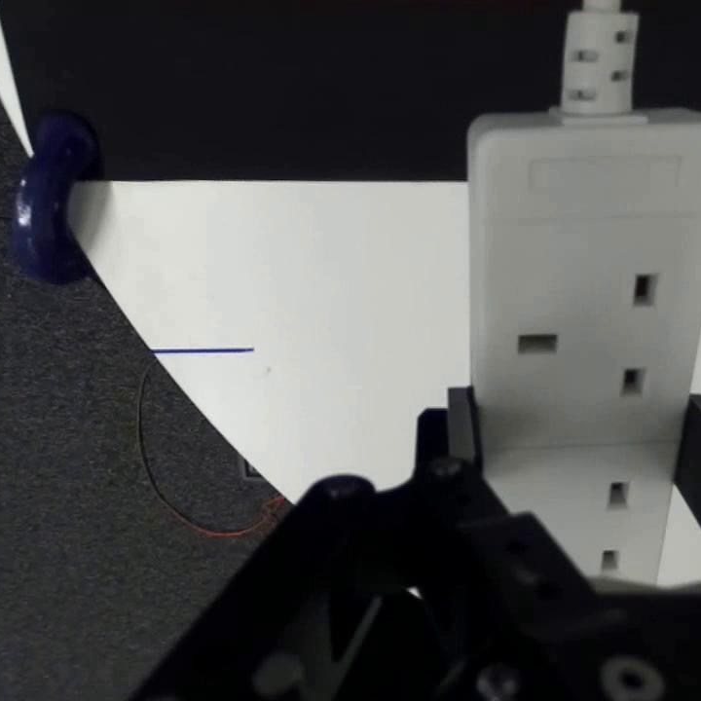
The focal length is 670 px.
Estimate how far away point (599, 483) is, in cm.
16.3
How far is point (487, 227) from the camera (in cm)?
13.3
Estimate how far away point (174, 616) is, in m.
1.559
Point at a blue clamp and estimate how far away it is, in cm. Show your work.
Position in the image: (47, 251)
Endpoints: (50, 282), (58, 113)
Size in pixels = sqrt((58 - 50)^2 + (282 - 113)^2) = 169 px
Real size ≈ 9.1 cm
Depth = focal length * real size / size in pixels = 670 * 9.1 / 169 = 36.1 cm
